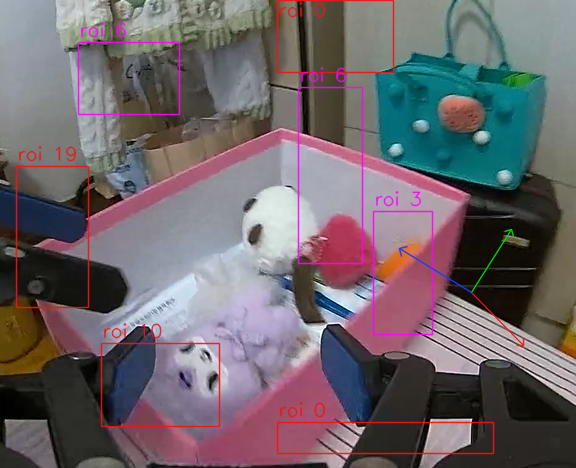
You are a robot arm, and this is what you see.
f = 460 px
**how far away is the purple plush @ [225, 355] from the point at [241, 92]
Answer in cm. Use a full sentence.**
The actual distance between the point at [241, 92] and the purple plush @ [225, 355] is close to 114.3 cm.

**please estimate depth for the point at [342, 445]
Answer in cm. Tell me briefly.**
The point at [342, 445] sits 29.8 cm from the camera.

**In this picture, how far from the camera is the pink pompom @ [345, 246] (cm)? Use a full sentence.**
Along the camera's viewing axis, the pink pompom @ [345, 246] is 39.9 cm out.

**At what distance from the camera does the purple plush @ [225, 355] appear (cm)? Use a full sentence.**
In camera coordinates, the purple plush @ [225, 355] has a depth of 30.5 cm.

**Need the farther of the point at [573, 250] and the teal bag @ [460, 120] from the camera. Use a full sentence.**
Between the point at [573, 250] and the teal bag @ [460, 120], the more distant from the lens is the point at [573, 250].

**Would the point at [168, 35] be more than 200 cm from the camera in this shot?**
No.

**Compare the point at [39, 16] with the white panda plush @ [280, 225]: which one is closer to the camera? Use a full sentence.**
Of the point at [39, 16] and the white panda plush @ [280, 225], the one in front from the camera's view is the white panda plush @ [280, 225].

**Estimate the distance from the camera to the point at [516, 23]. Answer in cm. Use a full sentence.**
The range from the camera to the point at [516, 23] is 80.5 cm.

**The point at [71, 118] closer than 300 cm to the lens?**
Yes.

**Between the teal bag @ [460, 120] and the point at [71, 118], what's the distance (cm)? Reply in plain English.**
Straight-line distance, the teal bag @ [460, 120] to the point at [71, 118]: 137.9 cm.

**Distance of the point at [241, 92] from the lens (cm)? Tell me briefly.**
The depth of the point at [241, 92] is 132.8 cm.

